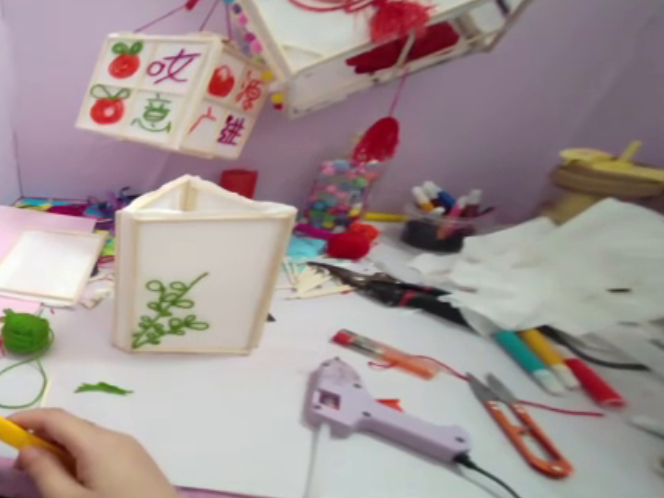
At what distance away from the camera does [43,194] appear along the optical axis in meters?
0.79

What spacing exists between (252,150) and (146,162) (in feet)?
0.54

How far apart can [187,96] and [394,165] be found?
38.5 cm

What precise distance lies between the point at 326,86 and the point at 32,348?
53.3 centimetres

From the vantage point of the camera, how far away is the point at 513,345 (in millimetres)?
614

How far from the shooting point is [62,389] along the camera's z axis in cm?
38.3

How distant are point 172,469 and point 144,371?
0.392 feet

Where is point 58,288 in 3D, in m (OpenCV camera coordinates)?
(-0.284, 0.061, 0.512)

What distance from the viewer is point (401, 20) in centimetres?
50.1

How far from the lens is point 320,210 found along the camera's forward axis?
82.4cm

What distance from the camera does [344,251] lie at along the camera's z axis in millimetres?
746

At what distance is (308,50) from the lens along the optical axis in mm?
512

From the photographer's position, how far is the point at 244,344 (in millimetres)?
495

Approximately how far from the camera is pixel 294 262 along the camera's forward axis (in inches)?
28.12

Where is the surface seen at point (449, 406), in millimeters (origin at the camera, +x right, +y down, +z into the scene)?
(85, 172, 508)

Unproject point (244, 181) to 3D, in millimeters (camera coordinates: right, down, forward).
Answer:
(-116, -138, 798)
